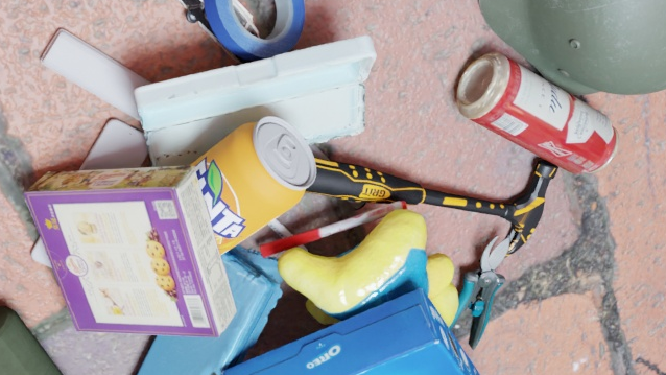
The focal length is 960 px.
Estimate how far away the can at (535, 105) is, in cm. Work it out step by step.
Edge pixels: (461, 73), (612, 154)
Physical size ≈ 16.6 cm
Apparent size = √((612 - 461)² + (154 - 73)²) = 171 px
Distance from the camera = focal length · physical size / apparent size = 960 · 16.6 / 171 = 93.2 cm
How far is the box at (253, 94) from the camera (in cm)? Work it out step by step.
Edge pixels: (138, 114), (375, 59)
Physical size ≈ 20.6 cm
Apparent size = √((375 - 138)² + (114 - 59)²) = 243 px
Distance from the camera = focal length · physical size / apparent size = 960 · 20.6 / 243 = 81.4 cm
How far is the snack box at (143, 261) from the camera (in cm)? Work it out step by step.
Edge pixels: (25, 193), (231, 321)
Physical size ≈ 20.2 cm
Apparent size = √((231 - 25)² + (321 - 193)²) = 243 px
Distance from the camera = focal length · physical size / apparent size = 960 · 20.2 / 243 = 79.8 cm
